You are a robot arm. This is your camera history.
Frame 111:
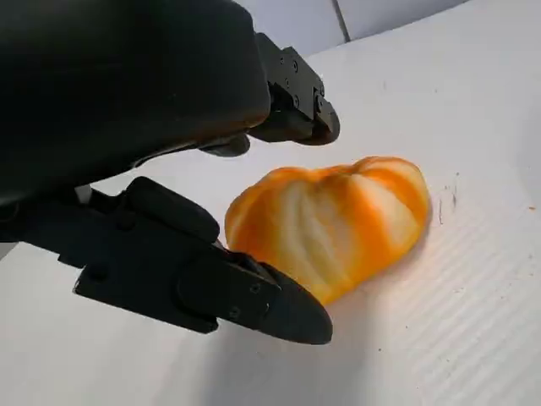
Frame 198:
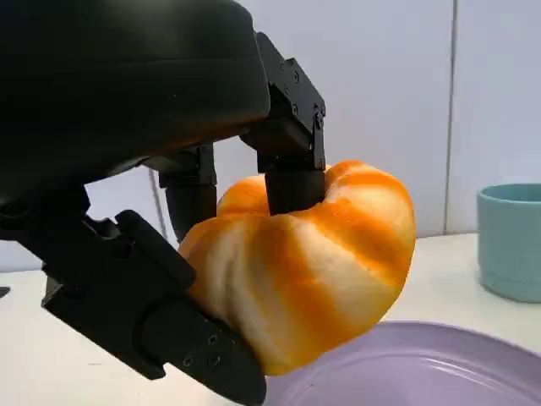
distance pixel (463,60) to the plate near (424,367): 341 millimeters
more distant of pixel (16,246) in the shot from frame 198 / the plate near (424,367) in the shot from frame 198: pixel (16,246) in the shot from frame 198
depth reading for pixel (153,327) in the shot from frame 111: 202 millimeters
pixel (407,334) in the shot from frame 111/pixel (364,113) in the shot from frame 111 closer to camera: pixel (407,334) in the shot from frame 111
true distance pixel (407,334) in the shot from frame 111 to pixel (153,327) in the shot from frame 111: 147 millimeters
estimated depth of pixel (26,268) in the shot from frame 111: 382 millimeters
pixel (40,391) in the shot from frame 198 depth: 250 millimeters
